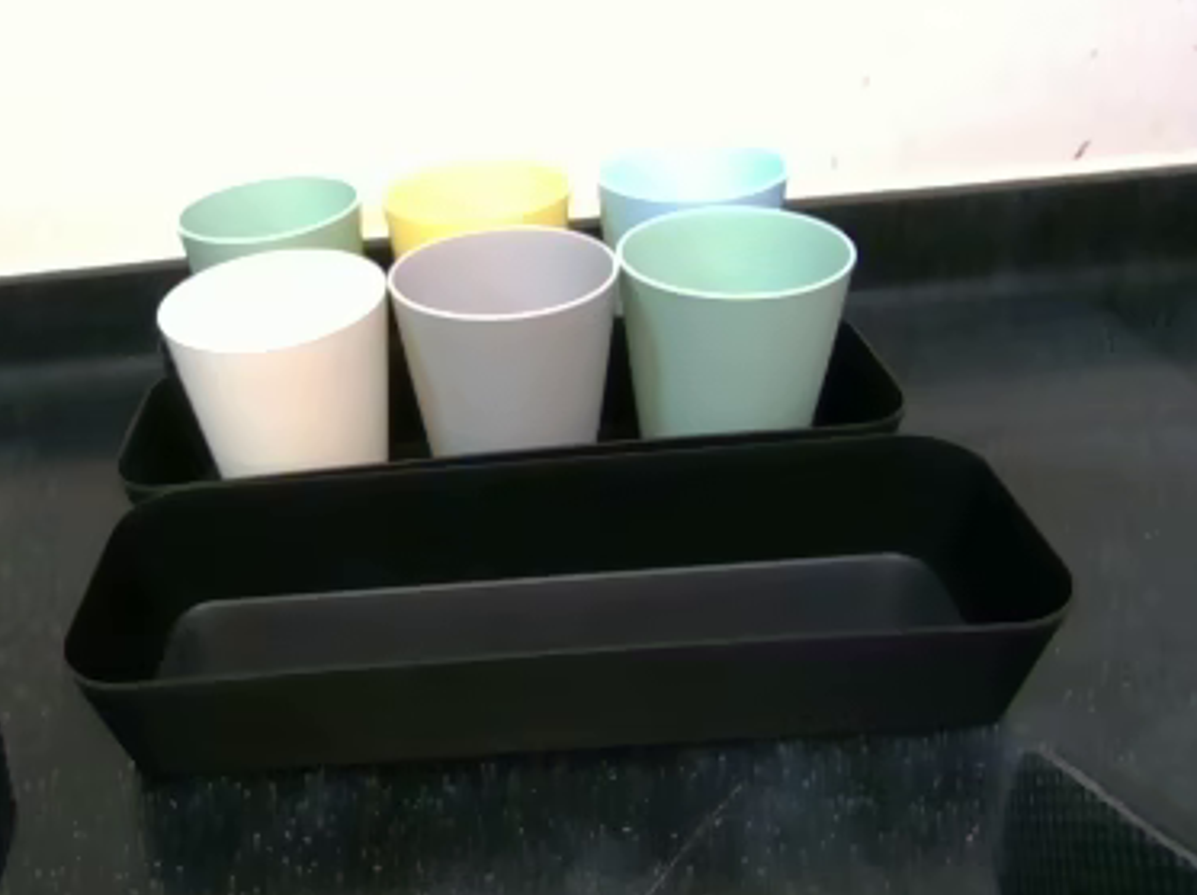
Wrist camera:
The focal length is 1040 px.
**Which of these two is further from the camera: the yellow cup at (505, 184), the black tray at (816, 582)?**
The yellow cup

**Find the distance between the green cup at (733, 271) and the camera. In centimeters, please.**
38.5 centimeters

**I need the length of the black tray at (816, 582). In centimeters, please.**
27.1 centimeters

**How far is the green cup at (733, 271) away from the yellow cup at (505, 184), in centimeters?**
11.2 centimeters

